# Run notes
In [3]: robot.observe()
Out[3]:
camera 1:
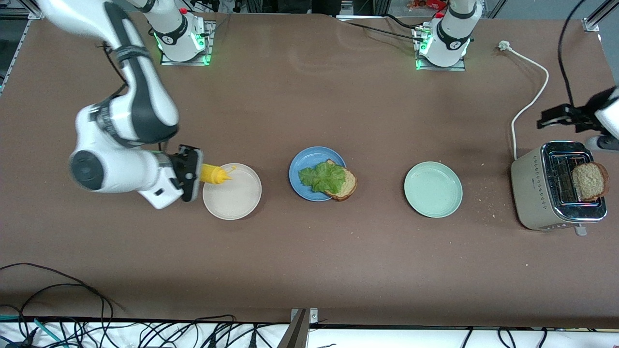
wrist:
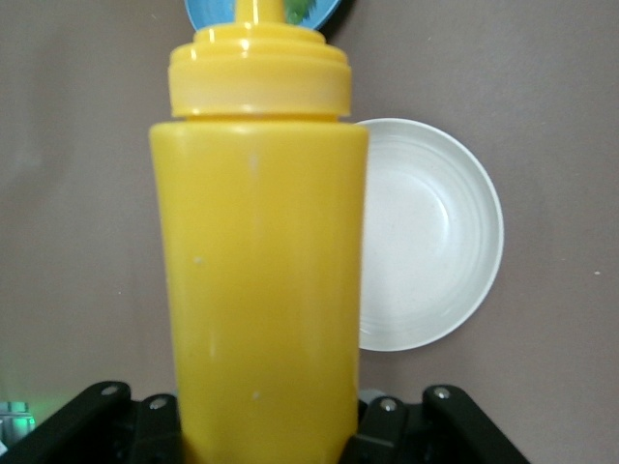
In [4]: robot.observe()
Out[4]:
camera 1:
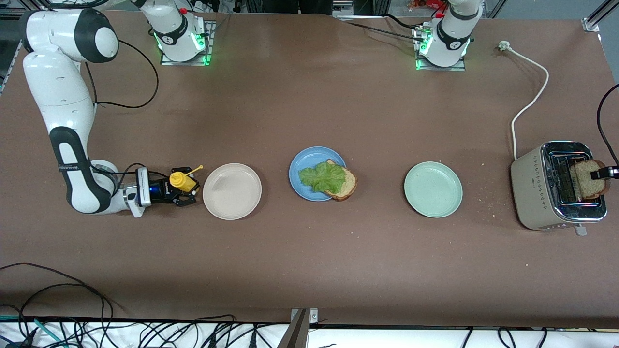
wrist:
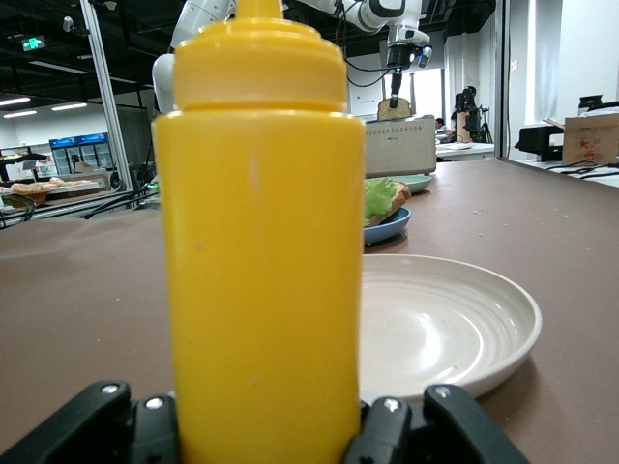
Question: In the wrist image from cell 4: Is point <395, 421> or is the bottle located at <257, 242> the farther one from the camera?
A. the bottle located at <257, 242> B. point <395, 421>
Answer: B

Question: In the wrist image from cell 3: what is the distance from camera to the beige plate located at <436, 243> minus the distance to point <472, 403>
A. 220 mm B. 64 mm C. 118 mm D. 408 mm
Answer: A

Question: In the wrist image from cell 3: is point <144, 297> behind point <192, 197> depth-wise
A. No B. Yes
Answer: B

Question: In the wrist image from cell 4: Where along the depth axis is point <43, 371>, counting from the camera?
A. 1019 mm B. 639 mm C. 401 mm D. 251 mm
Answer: D

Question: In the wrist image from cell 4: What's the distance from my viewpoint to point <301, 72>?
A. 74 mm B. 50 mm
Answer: A

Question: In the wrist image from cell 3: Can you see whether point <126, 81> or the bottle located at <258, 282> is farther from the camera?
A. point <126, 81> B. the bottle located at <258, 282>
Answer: A

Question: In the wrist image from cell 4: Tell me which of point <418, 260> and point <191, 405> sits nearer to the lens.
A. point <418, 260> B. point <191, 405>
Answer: B

